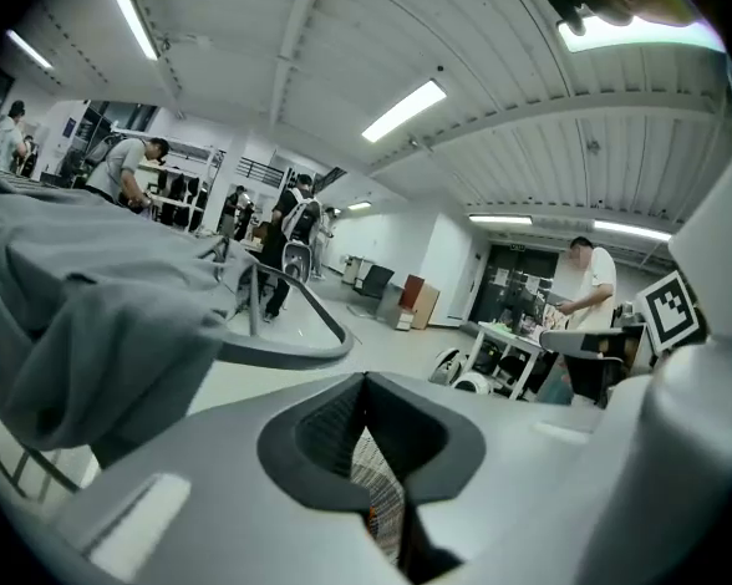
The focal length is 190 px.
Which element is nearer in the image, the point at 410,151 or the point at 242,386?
the point at 242,386

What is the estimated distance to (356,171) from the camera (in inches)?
128.91

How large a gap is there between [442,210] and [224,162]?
4.062m

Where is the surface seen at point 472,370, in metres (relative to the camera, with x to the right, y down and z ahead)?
(1.518, 1.128, 2.399)

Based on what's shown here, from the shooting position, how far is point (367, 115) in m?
1.906

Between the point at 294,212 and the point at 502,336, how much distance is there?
7.106 feet

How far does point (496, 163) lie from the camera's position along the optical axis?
6.549 ft

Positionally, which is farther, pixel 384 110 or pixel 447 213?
pixel 447 213

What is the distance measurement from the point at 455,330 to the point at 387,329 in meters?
2.658

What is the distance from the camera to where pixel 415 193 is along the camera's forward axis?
392.2 cm

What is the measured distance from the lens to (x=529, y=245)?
3624 millimetres

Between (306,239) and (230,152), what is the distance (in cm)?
235.8

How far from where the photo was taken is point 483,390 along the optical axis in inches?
46.39

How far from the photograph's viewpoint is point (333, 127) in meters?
2.345

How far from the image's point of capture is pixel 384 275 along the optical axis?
3.346 metres

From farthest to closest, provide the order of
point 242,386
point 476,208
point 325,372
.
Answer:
point 476,208 → point 325,372 → point 242,386

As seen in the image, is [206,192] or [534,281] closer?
[206,192]

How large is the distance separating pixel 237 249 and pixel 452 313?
4.912 meters

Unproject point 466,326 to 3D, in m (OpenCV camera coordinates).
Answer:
(2.805, 0.983, 4.894)

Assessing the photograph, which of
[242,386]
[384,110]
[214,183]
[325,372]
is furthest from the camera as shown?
[214,183]

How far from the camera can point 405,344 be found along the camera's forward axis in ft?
8.881

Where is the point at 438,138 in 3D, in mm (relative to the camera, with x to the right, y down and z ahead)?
(947, -1955, 1880)

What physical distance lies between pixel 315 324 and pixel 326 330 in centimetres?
18.6
